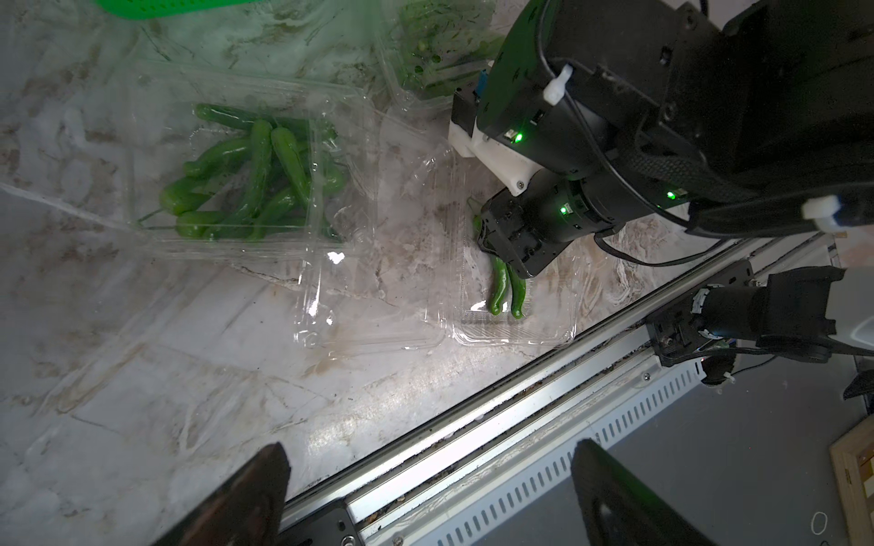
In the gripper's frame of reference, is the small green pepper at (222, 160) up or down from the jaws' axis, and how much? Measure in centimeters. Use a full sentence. The up/down offset of the small green pepper at (222, 160) from the tool axis, in the gripper's own frame, is 5.8 cm up.
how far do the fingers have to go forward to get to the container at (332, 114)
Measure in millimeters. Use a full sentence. The forward offset of the container at (332, 114) from the gripper's fingertips along the gripper's axis is 280 mm.
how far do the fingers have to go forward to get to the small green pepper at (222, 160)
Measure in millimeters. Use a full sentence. The forward offset of the small green pepper at (222, 160) from the gripper's fingertips along the gripper's axis is 205 mm.
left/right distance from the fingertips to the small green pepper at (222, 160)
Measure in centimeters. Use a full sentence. To be in line with the small green pepper at (222, 160), the fingertips should slide 17.2 cm to the left.
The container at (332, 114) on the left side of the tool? Yes
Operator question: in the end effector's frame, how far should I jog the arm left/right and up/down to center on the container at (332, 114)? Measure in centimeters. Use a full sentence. In the tool frame, pointing the fingers straight at the container at (332, 114) calls for a shift of 9.9 cm to the left and 8.9 cm up.
